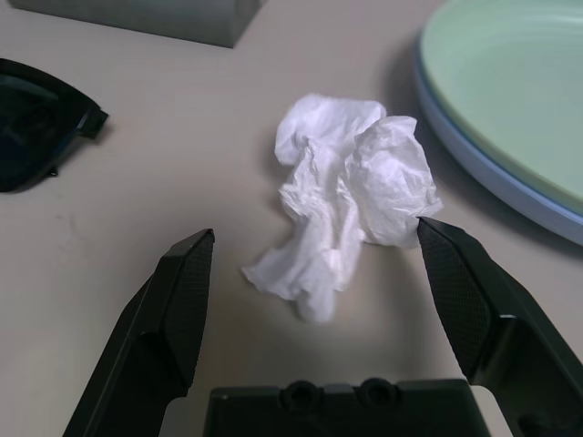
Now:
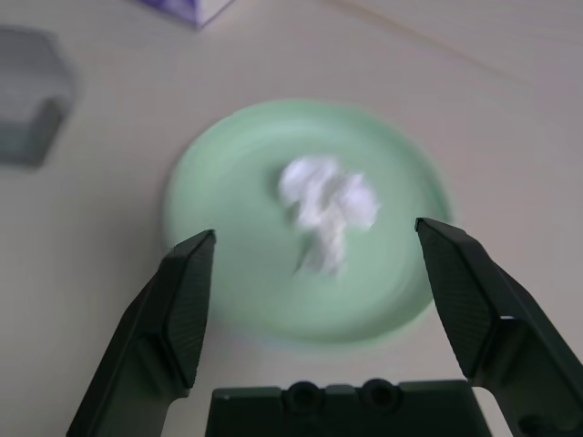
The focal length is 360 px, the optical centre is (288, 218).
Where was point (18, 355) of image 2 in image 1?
[224, 231]
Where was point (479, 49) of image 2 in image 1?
out of view
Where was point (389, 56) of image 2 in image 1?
out of view
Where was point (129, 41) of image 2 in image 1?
out of view
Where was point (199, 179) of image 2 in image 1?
[438, 65]
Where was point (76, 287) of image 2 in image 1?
[289, 167]
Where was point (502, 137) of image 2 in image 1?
out of view
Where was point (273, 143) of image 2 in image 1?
[518, 45]
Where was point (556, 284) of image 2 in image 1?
out of view
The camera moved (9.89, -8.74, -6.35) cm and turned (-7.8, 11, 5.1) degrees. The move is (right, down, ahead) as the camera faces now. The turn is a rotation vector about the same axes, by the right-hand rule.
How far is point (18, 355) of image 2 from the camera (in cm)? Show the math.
In image 1: (224, 231)
Lens distortion: small
Without the rotation = (224, 231) rotated by (7.8, -11, -5.1) degrees = (148, 190)
Shift in y = 190 - 355 = -165 px
Pixels from centre = 190 - 218 = -28 px
Depth = (focal length · move down - pixels from centre · move ahead) / shift = (360 · (-8.74) - (-28) · (-6.35)) / (-165) = (-3146.4 - 177.8) / (-165) = -3324.2 / (-165) = 20.1 cm
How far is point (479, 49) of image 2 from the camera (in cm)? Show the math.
In image 1: out of view, so can't triangulate
Depth by eye ≈ 41.2 cm
